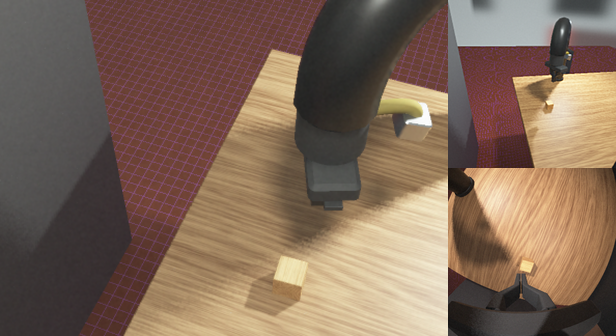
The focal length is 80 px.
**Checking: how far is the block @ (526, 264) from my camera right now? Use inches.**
9.5in

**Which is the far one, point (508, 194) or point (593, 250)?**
point (593, 250)

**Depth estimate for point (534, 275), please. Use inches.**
11.5in

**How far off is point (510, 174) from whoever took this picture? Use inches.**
7.8in

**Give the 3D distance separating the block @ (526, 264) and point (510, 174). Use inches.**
12.5in

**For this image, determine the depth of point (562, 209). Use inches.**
10.0in

